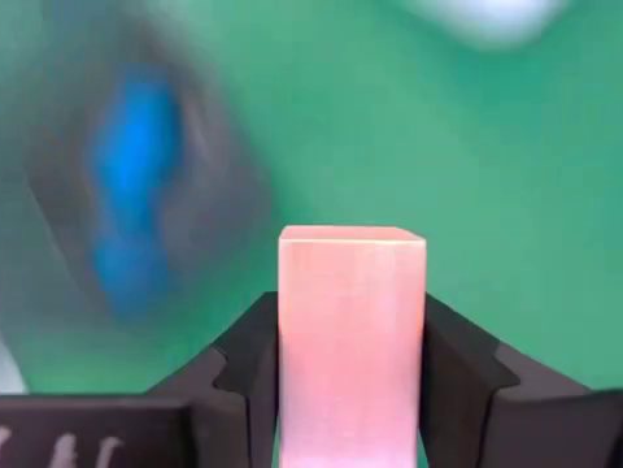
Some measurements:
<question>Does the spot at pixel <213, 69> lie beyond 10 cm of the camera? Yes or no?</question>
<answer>Yes</answer>
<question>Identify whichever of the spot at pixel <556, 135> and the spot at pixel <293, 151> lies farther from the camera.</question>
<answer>Between the spot at pixel <556, 135> and the spot at pixel <293, 151>, the one lying at greater depth is the spot at pixel <293, 151>.</answer>
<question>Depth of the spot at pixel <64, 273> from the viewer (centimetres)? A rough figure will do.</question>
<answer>The z-distance from the camera to the spot at pixel <64, 273> is 22 cm.</answer>
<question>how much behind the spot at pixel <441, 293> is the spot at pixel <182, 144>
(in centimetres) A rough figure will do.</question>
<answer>Relative to the camera, the spot at pixel <182, 144> is deeper than the spot at pixel <441, 293> by 5 cm.</answer>
